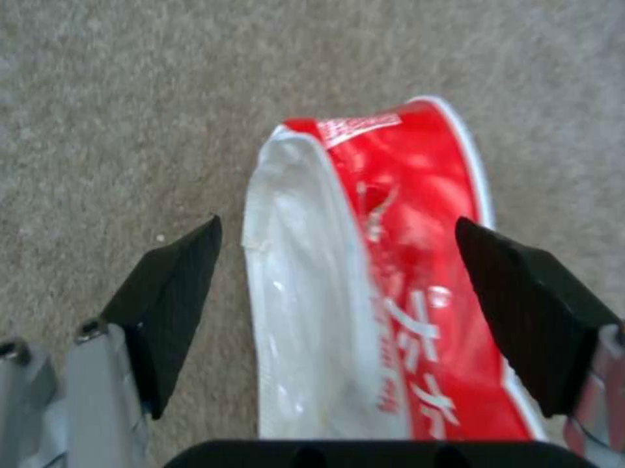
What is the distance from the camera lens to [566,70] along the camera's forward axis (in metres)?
0.194

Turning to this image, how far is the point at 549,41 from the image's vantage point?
0.650 ft

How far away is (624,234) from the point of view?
6.78 inches

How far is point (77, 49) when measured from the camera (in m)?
0.157

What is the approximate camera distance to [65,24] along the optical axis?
15.9cm

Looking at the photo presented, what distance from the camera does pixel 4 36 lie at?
0.501ft

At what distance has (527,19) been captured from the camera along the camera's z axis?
0.656 ft

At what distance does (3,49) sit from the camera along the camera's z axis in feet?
0.497

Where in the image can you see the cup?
[390,286]
